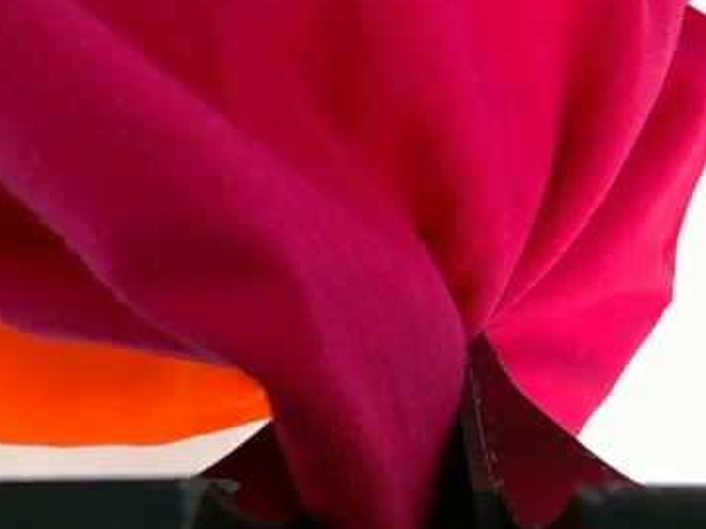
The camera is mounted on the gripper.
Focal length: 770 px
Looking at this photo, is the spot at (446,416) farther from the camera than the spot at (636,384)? No
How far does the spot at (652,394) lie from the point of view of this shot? Close to 361 millimeters.
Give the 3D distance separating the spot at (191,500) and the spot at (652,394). I'd say 363 millimeters.
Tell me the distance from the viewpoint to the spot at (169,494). Depth: 35 millimeters.
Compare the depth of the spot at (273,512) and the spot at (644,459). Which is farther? The spot at (644,459).
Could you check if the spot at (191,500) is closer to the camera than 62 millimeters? Yes
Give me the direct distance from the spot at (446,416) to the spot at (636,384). roughly 291 millimeters
